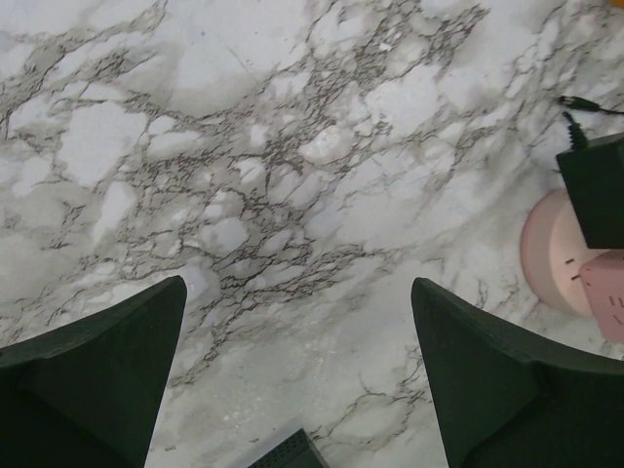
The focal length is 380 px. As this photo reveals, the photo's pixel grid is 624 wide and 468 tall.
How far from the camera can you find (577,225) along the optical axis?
0.894 feet

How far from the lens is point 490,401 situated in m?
0.084

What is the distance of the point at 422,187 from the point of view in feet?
0.918

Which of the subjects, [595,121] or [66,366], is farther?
[595,121]

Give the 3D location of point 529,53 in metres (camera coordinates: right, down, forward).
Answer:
(0.169, -0.146, 0.297)

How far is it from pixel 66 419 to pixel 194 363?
178mm

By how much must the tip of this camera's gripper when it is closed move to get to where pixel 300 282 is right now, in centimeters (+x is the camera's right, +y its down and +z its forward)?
(-0.3, 1.1, 11.4)

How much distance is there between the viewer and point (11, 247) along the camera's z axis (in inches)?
8.94

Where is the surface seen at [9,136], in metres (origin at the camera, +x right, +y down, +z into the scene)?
(-0.183, -0.061, 0.226)

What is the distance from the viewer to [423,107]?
0.916ft

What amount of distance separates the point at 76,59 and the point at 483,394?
27.8 centimetres

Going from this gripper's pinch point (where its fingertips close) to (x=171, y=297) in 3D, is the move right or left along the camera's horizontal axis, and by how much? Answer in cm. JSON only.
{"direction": "left", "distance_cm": 4.4}

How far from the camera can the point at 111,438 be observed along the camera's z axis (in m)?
0.096

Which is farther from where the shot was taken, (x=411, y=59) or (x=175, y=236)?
(x=411, y=59)

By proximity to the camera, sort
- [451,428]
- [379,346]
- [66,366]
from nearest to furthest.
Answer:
[66,366] → [451,428] → [379,346]

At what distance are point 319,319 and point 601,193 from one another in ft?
0.669

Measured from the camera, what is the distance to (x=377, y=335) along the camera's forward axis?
10.79 inches

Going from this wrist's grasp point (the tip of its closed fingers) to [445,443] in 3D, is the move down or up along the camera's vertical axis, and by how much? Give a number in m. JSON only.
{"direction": "down", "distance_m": 0.042}

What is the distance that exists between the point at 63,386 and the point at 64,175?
0.198 metres

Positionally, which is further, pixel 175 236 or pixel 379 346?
pixel 379 346

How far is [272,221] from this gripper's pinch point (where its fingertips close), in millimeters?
115

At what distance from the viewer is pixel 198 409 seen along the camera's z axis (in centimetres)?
25.0

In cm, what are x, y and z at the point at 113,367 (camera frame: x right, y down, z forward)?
(-5.2, 3.3, 9.7)

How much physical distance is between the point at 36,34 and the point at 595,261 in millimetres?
396

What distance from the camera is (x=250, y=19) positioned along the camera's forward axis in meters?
0.254

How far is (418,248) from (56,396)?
0.242 metres

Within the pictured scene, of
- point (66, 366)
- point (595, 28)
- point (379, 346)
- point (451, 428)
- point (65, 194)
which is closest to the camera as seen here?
point (66, 366)
